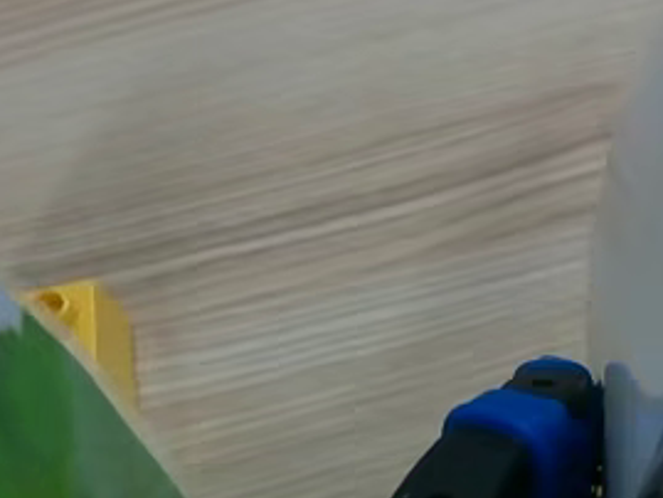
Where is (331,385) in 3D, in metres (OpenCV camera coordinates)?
(0.000, 0.029, 0.208)

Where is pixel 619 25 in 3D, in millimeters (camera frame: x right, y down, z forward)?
(70, -54, 234)

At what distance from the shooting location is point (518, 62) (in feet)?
0.778

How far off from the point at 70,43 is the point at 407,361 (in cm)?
14.1

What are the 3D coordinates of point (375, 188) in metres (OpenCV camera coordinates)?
(0.011, -0.014, 0.231)

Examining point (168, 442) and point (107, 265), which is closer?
point (168, 442)

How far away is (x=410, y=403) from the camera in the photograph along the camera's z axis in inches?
7.86

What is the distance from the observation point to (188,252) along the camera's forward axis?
0.778 feet

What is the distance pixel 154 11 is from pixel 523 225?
12.7 cm

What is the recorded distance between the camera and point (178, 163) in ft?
0.829

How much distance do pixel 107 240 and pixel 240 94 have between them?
0.049m

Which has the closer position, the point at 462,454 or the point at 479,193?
the point at 462,454

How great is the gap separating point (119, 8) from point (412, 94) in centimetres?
9.3

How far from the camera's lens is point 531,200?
0.707ft

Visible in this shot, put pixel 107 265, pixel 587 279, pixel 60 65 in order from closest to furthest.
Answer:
1. pixel 587 279
2. pixel 107 265
3. pixel 60 65

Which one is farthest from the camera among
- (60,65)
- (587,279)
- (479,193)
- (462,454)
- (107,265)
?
(60,65)

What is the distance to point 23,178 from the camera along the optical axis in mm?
266

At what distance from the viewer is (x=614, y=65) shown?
8.98 inches

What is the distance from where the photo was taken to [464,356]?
0.660 ft

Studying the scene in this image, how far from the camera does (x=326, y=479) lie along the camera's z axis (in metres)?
0.197

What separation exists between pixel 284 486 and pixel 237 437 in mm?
16

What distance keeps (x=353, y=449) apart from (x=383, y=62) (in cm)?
10.2

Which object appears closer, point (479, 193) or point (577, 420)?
point (577, 420)
